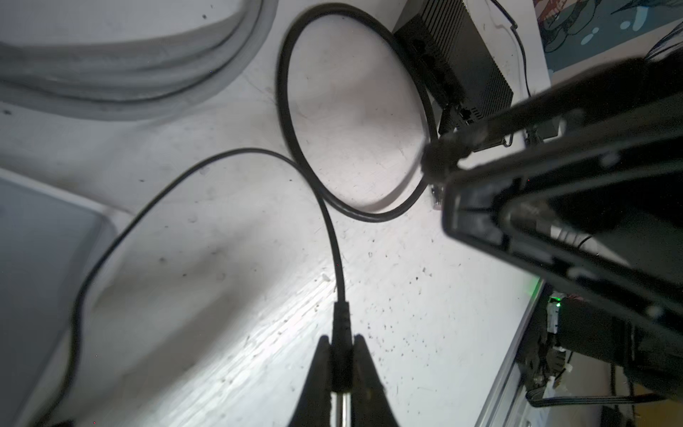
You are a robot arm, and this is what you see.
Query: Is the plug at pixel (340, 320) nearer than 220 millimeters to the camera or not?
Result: Yep
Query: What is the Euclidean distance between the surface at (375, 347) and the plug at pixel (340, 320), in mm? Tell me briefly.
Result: Around 95 millimeters.
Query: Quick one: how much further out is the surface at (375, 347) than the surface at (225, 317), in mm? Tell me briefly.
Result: Just about 51 millimeters.
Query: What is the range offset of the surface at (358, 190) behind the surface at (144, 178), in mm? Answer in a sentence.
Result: The surface at (358, 190) is 64 millimeters farther back.
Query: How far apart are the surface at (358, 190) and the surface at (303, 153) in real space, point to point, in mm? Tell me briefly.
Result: 47 millimeters or so.
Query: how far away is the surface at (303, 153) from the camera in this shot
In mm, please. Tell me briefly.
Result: Roughly 138 millimeters.
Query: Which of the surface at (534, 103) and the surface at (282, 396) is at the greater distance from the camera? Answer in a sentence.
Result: The surface at (282, 396), it's more distant.
